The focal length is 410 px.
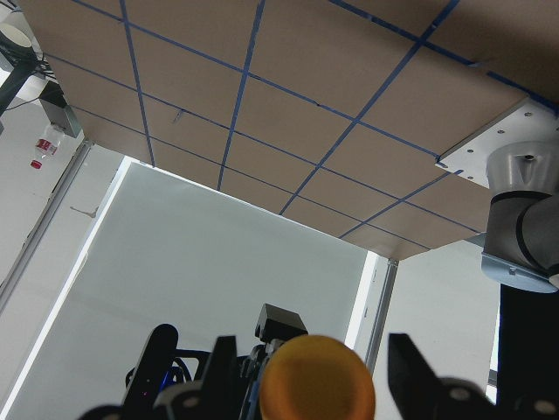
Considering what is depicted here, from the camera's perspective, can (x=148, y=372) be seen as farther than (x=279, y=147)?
No

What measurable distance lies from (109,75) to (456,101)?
763 millimetres

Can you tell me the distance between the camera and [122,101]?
3.451 feet

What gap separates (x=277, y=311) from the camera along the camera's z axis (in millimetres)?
303

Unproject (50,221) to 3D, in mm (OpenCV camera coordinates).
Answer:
(-739, 38, 1297)

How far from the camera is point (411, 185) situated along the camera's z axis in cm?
98.8

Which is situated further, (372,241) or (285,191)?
(372,241)

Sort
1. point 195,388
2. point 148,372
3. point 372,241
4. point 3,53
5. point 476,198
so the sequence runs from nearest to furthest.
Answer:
1. point 195,388
2. point 148,372
3. point 476,198
4. point 3,53
5. point 372,241

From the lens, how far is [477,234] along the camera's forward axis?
1.116m

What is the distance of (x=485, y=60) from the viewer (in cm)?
58.9

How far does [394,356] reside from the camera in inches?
5.52

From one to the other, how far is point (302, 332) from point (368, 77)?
1.776 ft

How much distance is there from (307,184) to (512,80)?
2.093ft

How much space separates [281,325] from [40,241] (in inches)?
50.39

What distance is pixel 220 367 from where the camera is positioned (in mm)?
129

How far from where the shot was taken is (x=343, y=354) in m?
0.142

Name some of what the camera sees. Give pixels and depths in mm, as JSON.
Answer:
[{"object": "cap", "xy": [320, 385], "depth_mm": 137}]

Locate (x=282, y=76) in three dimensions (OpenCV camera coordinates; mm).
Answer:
(2, -251, 764)
